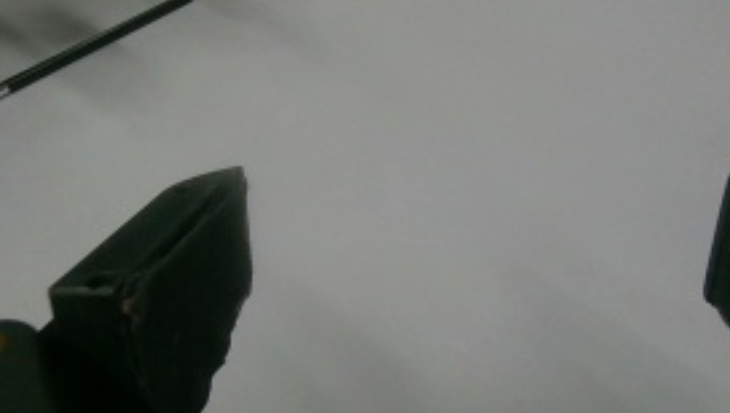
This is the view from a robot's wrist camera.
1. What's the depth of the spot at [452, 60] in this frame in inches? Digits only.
11.5
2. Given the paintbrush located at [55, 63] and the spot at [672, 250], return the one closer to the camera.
spot at [672, 250]
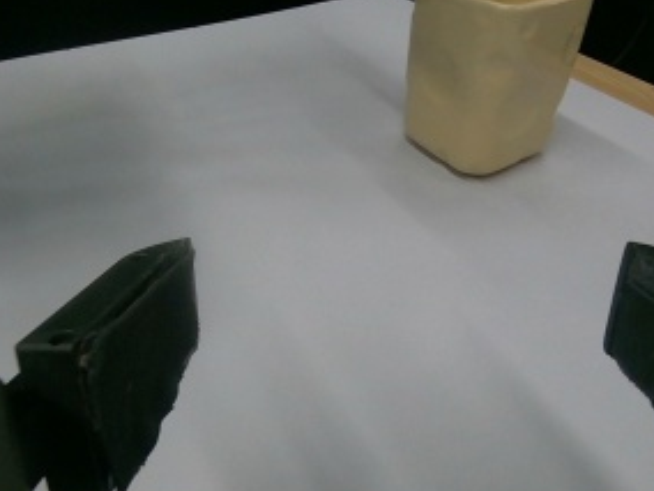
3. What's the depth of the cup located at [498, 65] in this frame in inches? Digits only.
10.4
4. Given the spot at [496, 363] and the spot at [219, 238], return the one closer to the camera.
spot at [496, 363]
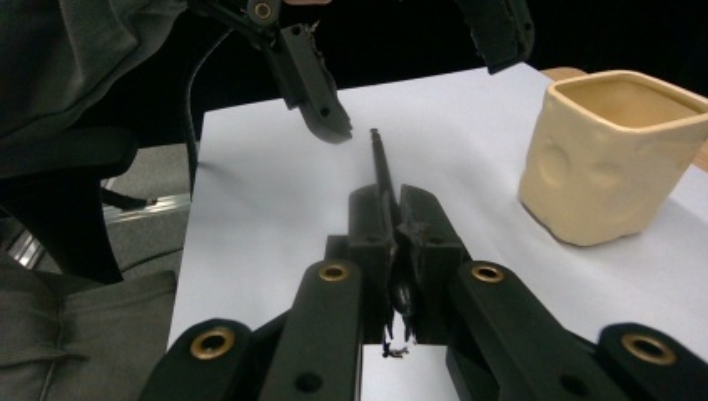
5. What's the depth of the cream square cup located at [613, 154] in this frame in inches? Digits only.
8.9
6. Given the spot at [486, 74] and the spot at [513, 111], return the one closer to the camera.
spot at [513, 111]
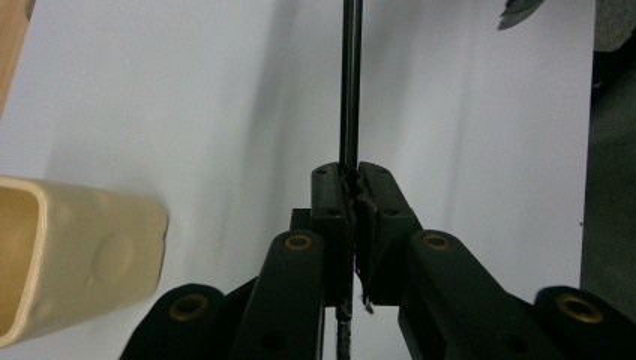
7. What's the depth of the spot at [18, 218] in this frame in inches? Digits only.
8.6
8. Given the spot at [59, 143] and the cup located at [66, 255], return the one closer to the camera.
cup located at [66, 255]
